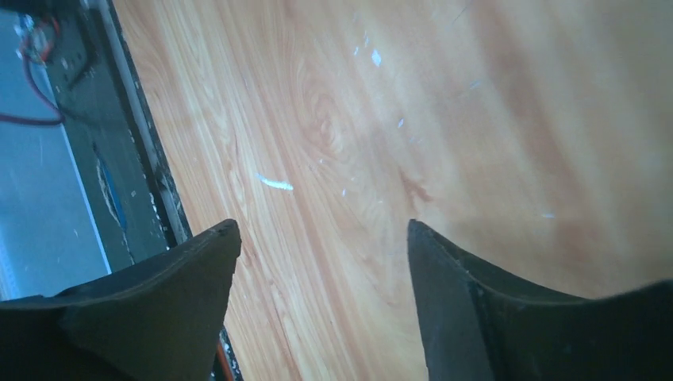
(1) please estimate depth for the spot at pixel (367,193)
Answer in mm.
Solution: 200 mm
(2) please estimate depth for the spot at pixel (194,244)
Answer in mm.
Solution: 111 mm
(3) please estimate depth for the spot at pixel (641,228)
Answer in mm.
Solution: 136 mm
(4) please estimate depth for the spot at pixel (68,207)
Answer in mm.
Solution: 416 mm
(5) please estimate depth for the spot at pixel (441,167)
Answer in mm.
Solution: 175 mm
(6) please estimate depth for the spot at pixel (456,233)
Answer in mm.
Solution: 176 mm
